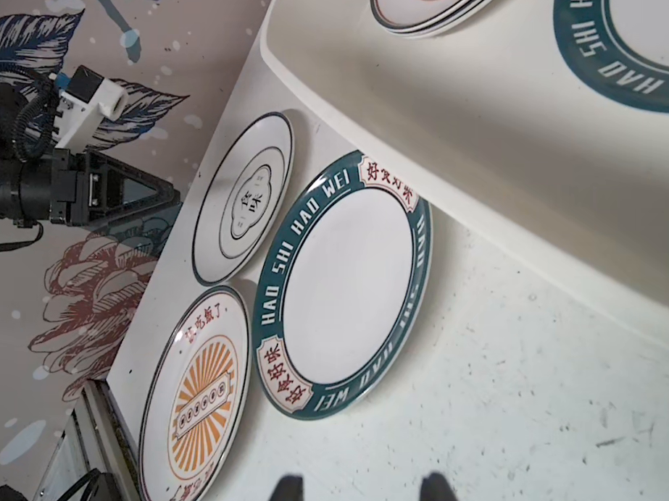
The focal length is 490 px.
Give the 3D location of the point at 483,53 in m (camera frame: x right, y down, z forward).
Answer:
(0.099, -0.122, 0.312)

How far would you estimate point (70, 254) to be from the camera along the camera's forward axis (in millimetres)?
692

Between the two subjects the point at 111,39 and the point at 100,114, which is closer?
the point at 100,114

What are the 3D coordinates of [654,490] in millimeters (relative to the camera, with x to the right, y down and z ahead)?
(115, 80, 174)

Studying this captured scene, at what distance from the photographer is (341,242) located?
36.1 centimetres

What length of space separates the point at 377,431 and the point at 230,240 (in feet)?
0.970

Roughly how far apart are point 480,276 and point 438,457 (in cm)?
8.9

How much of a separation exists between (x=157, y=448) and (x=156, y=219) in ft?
1.198

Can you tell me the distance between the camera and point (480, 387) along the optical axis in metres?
0.241

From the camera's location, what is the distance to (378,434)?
280 mm

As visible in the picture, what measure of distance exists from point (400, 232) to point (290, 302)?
0.114 metres

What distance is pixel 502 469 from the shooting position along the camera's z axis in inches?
8.65

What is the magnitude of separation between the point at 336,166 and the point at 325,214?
0.036 metres

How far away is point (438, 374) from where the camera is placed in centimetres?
26.2

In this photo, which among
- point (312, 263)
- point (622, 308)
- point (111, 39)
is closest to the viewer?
point (622, 308)

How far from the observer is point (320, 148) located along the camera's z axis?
0.444 metres

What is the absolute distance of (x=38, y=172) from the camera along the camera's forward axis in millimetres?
443

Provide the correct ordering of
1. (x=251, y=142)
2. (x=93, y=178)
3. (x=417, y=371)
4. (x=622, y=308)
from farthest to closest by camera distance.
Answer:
1. (x=251, y=142)
2. (x=93, y=178)
3. (x=417, y=371)
4. (x=622, y=308)

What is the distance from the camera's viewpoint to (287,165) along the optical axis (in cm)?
47.5

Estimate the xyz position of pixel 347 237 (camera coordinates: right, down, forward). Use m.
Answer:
(0.011, -0.009, 0.357)

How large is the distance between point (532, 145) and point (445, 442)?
0.500ft

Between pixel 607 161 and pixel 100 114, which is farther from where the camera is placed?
pixel 100 114

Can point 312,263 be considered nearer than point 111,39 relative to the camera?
Yes
